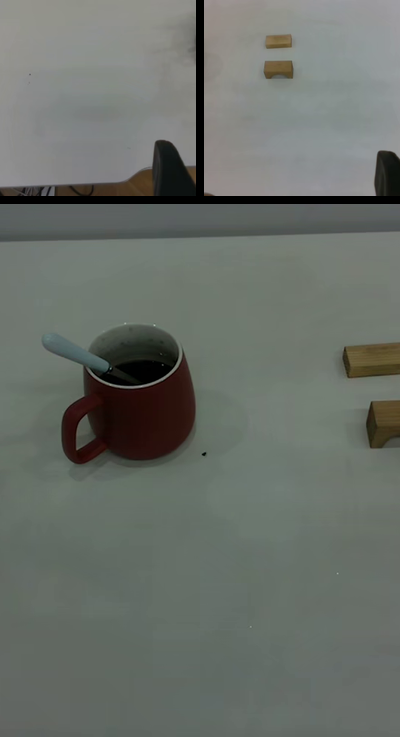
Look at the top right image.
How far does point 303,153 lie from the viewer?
1.539ft

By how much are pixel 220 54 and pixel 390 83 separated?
394mm

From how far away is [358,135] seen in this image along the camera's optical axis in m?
0.480

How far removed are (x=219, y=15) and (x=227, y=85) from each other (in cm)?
22.0

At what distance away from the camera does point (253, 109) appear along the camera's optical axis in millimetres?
521

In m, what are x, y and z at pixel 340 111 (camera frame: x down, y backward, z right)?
(0.028, -0.506, 0.079)

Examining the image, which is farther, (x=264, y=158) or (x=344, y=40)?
(x=344, y=40)

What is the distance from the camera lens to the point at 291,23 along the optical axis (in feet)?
2.078

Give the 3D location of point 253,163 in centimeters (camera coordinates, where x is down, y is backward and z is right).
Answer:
(12.3, -46.5, -9.0)

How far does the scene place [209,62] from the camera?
1.923 ft

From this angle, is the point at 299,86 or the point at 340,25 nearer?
the point at 299,86

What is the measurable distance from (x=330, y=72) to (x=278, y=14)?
0.225 meters

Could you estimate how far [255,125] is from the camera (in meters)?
0.503

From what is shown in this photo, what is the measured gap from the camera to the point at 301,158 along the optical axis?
464mm

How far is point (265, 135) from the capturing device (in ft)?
1.611

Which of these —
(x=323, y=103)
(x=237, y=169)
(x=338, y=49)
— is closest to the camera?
(x=237, y=169)

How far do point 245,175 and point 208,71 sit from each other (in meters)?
0.258

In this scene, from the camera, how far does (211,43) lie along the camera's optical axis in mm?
614

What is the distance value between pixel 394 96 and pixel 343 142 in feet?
0.492

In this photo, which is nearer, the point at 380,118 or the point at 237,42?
the point at 380,118

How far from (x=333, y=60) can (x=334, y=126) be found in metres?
0.163

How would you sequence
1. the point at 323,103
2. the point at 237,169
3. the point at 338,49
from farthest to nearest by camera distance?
1. the point at 338,49
2. the point at 323,103
3. the point at 237,169

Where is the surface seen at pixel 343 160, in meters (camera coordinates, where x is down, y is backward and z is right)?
(0.116, -0.458, 0.077)
